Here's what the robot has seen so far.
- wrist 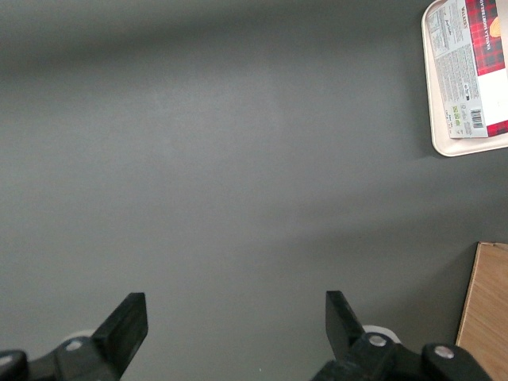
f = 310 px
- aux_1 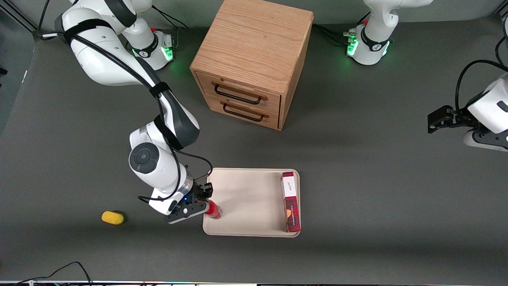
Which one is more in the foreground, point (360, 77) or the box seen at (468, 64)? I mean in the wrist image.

The box seen at (468, 64).

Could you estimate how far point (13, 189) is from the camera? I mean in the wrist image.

Roughly 574 mm.

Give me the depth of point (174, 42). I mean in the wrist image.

Roughly 523 mm.

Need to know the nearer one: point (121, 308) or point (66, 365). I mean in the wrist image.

Point (66, 365).

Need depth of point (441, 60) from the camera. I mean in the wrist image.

Roughly 485 mm.

